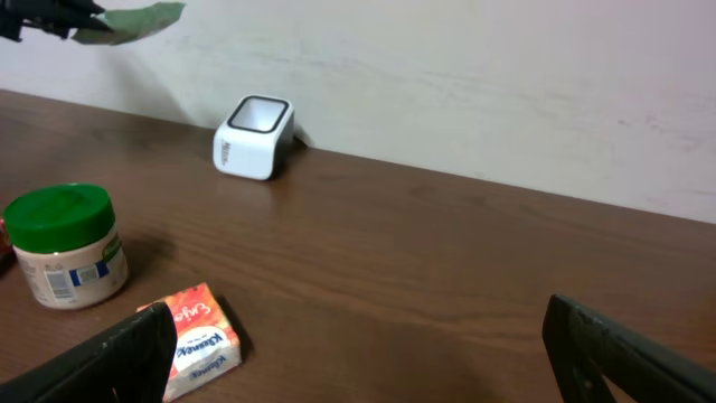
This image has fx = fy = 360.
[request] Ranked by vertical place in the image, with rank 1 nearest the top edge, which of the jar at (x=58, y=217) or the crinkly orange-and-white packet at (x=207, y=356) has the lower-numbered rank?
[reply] the jar
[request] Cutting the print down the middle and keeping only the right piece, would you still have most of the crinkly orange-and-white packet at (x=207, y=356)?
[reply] no
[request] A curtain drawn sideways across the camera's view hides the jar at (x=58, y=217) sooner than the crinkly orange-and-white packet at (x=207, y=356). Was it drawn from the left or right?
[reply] left
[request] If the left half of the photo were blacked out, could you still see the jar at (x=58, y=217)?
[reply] no
